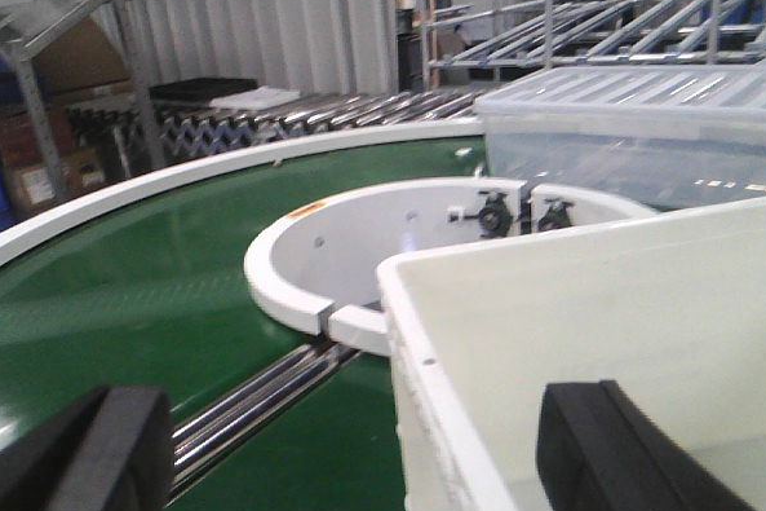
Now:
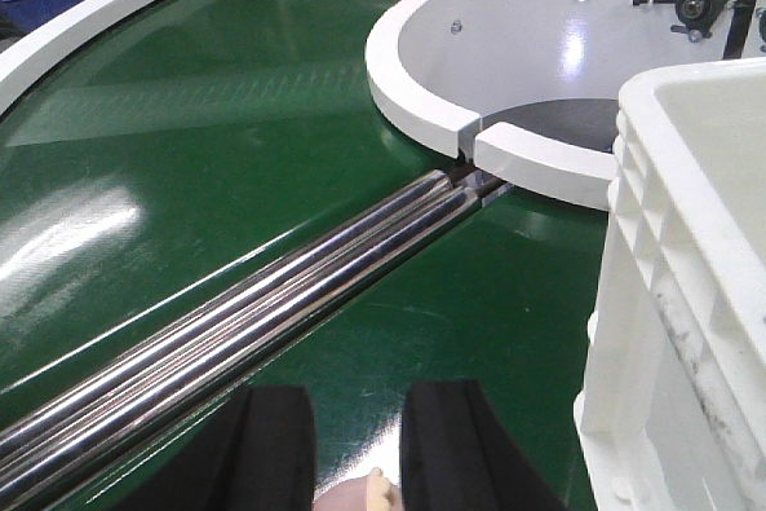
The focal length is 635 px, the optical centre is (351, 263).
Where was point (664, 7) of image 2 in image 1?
[473, 222]
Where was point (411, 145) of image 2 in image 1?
[284, 329]
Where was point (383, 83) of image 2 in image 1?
[258, 285]
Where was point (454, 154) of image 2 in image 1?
[316, 332]
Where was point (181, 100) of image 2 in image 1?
[86, 309]
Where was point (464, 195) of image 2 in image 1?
[326, 362]
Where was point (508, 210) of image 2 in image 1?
[361, 369]
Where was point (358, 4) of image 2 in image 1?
[239, 228]
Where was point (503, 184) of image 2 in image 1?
[357, 352]
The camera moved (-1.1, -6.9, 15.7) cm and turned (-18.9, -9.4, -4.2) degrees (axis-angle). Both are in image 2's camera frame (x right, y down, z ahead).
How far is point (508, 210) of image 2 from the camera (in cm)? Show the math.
Match in image 1: (361, 369)
Lens distortion: small
With the camera's turn undone = (361, 369) rotated by (18.9, 9.4, 4.2) degrees = (467, 162)
Shift in y = 162 - 210 = -48 px
Pixels from centre = 162 - 263 = -101 px
Depth = (focal length * move down - pixels from centre * move ahead) / shift = (635 * (-6.9) - (-101) * 15.7) / (-48) = (-4381.5 - (-1585.7)) / (-48) = -2795.8 / (-48) = 58.2 cm
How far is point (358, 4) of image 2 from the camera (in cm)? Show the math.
Match in image 1: (239, 228)
Lens distortion: small
With the camera's turn undone = (239, 228) rotated by (18.9, 9.4, 4.2) degrees = (352, 3)
Shift in x = 352 - 358 = -6 px, too small to triangulate
Depth by eye ≈ 100.3 cm
